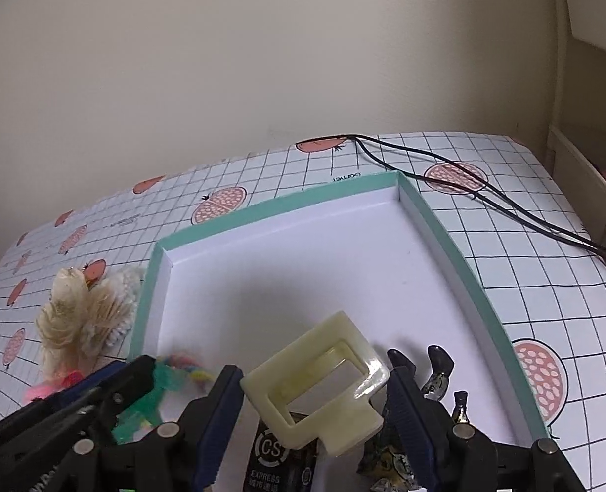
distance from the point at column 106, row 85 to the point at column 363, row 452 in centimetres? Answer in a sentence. A string stretched from the point at column 106, row 85 to the point at column 363, row 452 would measure 61.2 centimetres.
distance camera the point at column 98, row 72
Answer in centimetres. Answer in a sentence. The estimated depth of the point at column 98, row 72 from the camera is 38.1 centimetres.
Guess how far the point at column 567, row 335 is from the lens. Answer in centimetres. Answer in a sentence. The z-distance from the camera to the point at column 567, row 335 is 13.7 centimetres.
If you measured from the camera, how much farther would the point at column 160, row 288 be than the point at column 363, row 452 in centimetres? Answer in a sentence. The depth gap between the point at column 363, row 452 and the farther point at column 160, row 288 is 11.6 centimetres.
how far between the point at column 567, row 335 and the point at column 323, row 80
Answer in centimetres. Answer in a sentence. distance from the point at column 567, row 335 to the point at column 323, row 80 is roughly 39.9 centimetres
